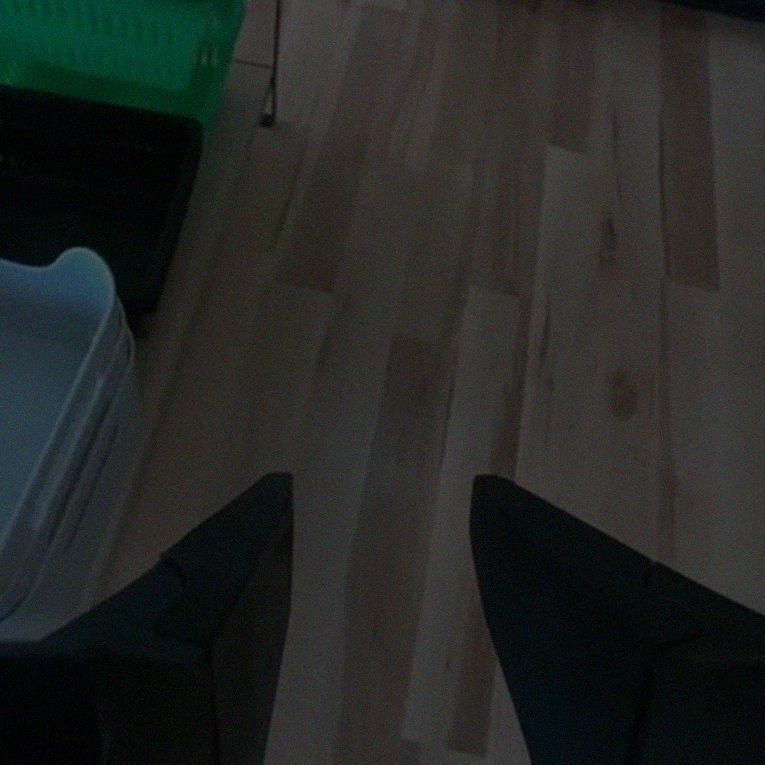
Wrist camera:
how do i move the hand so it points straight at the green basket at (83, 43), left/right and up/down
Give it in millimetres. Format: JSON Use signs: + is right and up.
{"right_mm": -158, "up_mm": 109}
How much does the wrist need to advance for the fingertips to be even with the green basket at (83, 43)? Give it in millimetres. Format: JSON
{"result_mm": 350}
